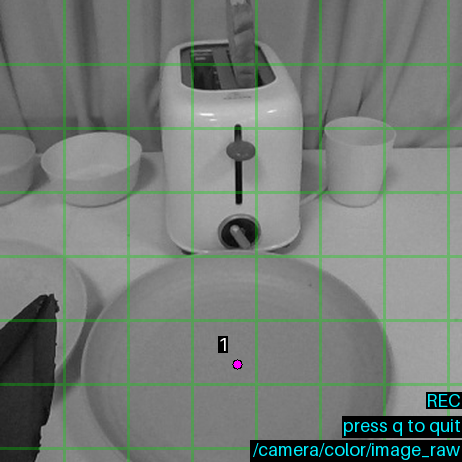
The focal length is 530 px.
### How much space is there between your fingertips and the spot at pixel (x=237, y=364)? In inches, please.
12.9in.

